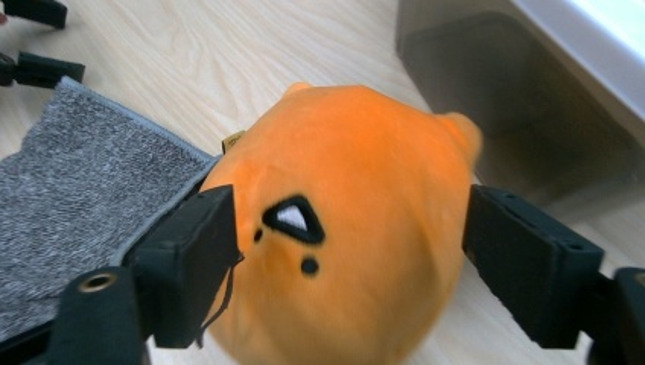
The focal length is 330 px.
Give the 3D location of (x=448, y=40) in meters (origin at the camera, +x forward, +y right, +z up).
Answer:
(0.204, 0.078, 0.088)

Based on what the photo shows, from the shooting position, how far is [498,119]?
0.189 metres

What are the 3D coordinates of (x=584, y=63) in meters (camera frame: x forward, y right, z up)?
(0.120, 0.096, 0.044)

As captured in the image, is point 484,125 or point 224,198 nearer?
point 224,198

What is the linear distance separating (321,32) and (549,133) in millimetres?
209

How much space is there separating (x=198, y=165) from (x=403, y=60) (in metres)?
0.184

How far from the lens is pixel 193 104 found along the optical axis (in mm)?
264

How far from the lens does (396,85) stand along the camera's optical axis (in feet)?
0.881

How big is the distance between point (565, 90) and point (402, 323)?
123mm

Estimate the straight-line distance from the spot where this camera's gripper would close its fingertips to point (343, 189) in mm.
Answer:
25

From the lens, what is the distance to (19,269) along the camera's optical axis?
0.629 feet

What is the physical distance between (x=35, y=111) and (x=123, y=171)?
0.409ft

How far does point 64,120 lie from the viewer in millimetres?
226

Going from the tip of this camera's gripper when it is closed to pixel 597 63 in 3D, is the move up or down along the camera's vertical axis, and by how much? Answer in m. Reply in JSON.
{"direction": "up", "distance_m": 0.049}

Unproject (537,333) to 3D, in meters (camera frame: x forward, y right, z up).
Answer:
(0.070, 0.046, -0.032)

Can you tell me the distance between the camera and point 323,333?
130 millimetres

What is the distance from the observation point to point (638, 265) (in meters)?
0.203

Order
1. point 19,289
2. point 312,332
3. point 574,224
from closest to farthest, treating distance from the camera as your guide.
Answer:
point 312,332, point 19,289, point 574,224

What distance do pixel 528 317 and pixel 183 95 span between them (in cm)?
27.2

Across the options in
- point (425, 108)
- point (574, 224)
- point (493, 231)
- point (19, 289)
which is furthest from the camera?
point (425, 108)

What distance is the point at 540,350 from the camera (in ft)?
0.602

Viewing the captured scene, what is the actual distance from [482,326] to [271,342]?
12.8cm

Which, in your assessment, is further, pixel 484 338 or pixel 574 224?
pixel 574 224

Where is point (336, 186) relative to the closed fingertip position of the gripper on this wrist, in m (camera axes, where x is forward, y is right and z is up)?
(0.025, -0.003, 0.005)

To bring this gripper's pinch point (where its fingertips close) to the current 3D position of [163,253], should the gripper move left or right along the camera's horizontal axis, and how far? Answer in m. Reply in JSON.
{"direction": "left", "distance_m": 0.039}

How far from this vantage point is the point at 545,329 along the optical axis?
0.226 feet

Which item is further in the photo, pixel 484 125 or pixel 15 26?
pixel 15 26
